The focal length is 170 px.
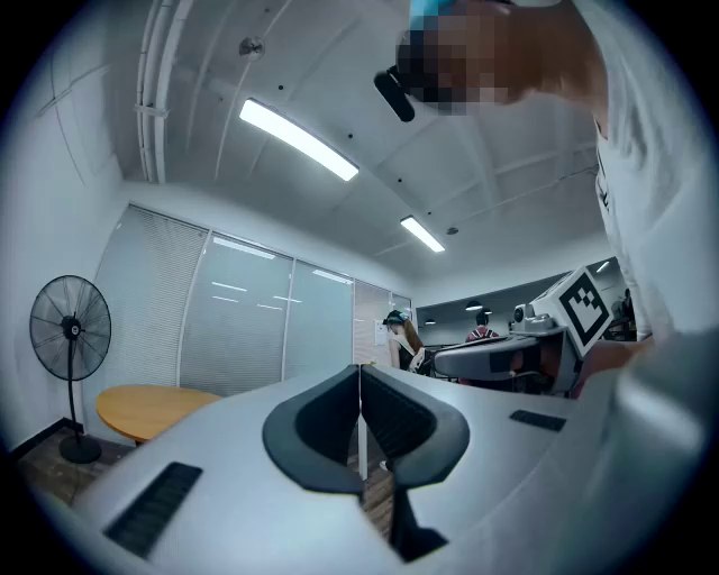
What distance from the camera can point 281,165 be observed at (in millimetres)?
2023

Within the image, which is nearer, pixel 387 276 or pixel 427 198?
pixel 427 198

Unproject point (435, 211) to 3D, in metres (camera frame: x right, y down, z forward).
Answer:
(1.492, -1.484, 3.035)

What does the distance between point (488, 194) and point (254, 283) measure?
4001 mm

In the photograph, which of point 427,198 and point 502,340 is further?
point 427,198

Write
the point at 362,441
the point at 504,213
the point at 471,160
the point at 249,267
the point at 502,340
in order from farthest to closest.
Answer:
the point at 504,213
the point at 471,160
the point at 249,267
the point at 362,441
the point at 502,340

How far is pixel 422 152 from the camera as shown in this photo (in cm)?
200.7

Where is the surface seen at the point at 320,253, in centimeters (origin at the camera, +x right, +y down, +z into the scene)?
(-59.0, -51.0, 251.8)

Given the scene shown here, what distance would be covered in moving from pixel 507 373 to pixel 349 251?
2978mm

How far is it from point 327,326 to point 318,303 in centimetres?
33.9

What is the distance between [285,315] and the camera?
6.387 feet

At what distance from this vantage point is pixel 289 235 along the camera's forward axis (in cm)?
220.5

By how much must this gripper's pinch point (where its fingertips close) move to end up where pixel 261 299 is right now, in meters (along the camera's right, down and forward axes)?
(-1.130, 0.090, 1.671)

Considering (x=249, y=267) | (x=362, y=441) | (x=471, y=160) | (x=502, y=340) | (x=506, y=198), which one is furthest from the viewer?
(x=506, y=198)

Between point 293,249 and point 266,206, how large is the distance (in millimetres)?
727

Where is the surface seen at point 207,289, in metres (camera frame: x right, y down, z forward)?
(-1.540, 0.025, 1.385)

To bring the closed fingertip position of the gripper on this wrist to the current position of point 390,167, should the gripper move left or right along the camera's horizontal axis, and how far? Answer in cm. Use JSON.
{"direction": "right", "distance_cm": 46.5}

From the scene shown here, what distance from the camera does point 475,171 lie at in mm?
2126

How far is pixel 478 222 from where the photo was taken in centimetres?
316.0

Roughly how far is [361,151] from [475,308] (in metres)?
4.995

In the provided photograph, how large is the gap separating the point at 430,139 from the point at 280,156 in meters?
2.103

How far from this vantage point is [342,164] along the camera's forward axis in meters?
1.414

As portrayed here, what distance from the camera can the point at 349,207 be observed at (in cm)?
286.7

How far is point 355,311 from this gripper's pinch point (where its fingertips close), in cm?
265.9

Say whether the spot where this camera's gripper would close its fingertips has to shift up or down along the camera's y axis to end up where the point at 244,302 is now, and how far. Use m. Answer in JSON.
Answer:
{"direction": "down", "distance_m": 0.120}

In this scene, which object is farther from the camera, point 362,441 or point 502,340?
point 362,441

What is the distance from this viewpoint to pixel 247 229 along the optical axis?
180.0cm
